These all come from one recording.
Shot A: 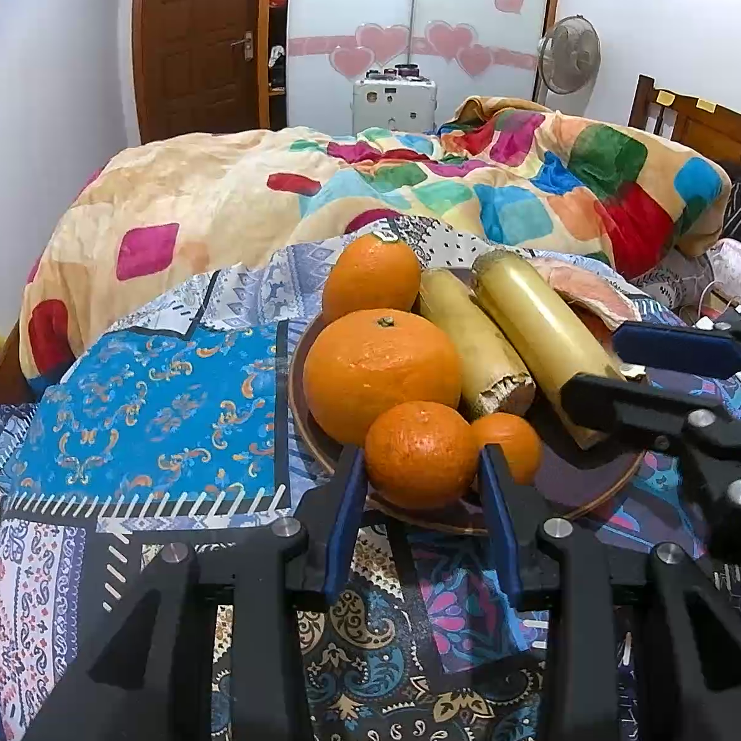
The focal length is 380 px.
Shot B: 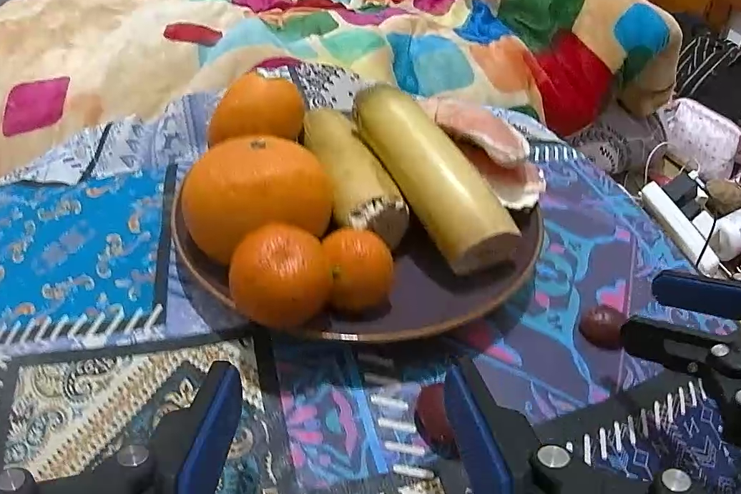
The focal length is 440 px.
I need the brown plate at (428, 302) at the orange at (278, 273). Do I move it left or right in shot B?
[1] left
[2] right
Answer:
1
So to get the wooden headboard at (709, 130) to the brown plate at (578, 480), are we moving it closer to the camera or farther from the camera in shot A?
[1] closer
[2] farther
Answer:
1
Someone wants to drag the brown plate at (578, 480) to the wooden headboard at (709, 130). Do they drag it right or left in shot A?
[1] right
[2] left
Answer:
1
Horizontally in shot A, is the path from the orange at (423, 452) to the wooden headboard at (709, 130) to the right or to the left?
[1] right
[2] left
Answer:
1
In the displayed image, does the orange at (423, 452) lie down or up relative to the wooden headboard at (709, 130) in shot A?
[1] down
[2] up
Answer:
1
